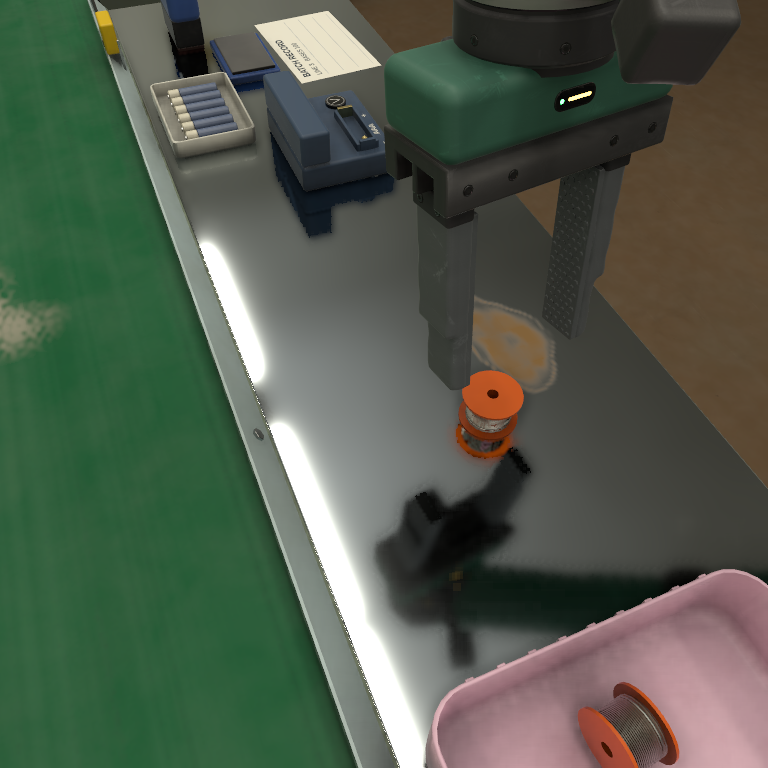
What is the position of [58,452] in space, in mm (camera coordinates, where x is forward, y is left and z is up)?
(392, 182, -38)

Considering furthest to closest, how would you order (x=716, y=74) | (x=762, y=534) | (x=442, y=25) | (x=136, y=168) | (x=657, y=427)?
(x=442, y=25)
(x=716, y=74)
(x=136, y=168)
(x=657, y=427)
(x=762, y=534)

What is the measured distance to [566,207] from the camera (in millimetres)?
337

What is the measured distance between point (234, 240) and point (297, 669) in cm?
32.1

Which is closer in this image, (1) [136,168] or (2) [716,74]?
(1) [136,168]

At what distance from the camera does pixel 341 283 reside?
0.50 meters

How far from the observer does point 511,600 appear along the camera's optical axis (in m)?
0.36

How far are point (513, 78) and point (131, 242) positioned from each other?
34.5 cm

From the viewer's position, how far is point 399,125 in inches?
10.53

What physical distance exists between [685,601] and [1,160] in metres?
0.58

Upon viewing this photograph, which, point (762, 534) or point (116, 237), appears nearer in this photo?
point (762, 534)

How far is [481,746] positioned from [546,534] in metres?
0.11

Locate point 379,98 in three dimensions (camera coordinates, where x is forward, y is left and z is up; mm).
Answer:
(656, 4, 266)

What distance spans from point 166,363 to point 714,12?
1.136 feet

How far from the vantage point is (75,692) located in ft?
1.03

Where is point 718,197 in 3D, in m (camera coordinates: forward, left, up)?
(1.764, -0.839, 0.468)

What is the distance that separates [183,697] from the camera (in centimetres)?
31.4

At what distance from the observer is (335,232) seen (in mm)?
534

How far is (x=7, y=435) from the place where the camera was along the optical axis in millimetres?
399

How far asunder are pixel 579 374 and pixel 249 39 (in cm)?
49.0

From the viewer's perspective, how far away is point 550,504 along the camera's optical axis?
393 millimetres

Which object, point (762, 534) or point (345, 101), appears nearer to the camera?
point (762, 534)

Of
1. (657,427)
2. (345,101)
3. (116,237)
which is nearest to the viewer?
(657,427)
